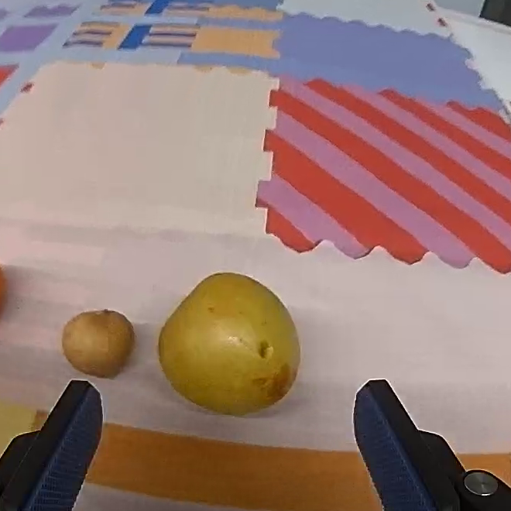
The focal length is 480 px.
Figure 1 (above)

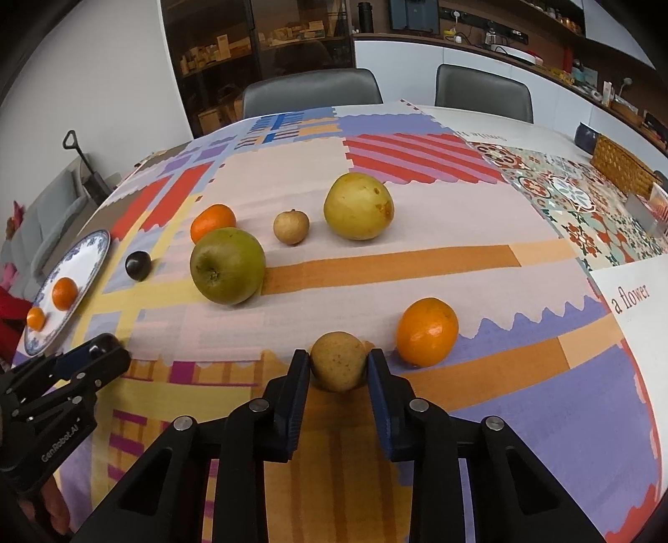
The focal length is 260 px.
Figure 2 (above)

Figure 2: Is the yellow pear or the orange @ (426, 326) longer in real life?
The yellow pear
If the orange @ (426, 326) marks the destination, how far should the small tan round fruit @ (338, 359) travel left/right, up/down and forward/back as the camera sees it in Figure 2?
41 millimeters to the right, 14 millimeters up, 4 millimeters forward
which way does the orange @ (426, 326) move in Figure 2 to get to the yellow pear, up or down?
Up
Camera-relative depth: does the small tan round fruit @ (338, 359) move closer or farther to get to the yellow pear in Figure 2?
Farther
